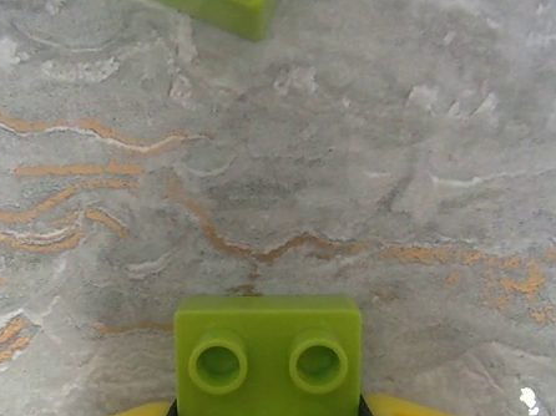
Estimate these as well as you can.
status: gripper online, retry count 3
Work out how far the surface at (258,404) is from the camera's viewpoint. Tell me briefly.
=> Approximately 3.2 in.
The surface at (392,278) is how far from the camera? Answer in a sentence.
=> The depth is 3.6 in.
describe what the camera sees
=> A lime-green toy brick with two round studs sits between yellow gripper fingers at the bottom, over a grey stone-look surface with orange-brown and white veins, with part of another green piece at the top.
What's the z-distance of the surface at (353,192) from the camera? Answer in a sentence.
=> It's 3.5 in away.
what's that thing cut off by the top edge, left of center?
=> It's part of a lime-green plastic piece, probably a toy brick.
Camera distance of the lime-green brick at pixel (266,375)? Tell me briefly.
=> Around 3.2 in.
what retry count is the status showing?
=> The retry count is 3.
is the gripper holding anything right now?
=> Yes, it looks to have a green toy brick with two studs between its yellow fingers.
